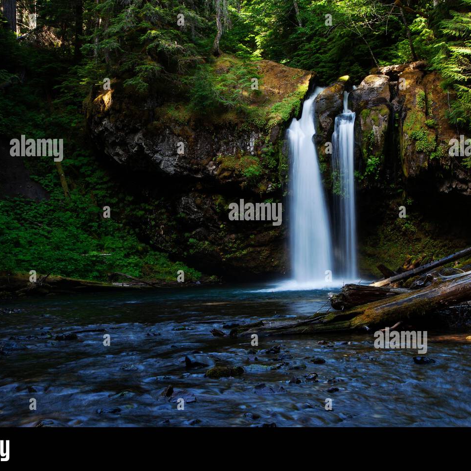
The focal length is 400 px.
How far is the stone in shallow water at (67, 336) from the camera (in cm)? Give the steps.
Edges: (54, 337), (77, 336)
Physical size ~ 37.7 cm
Size in the image = sqrt((77 - 54)**2 + (337 - 336)**2) = 23 px
Distance = focal length * physical size / size in the image = 400 * 37.7 / 23 = 655.7 cm
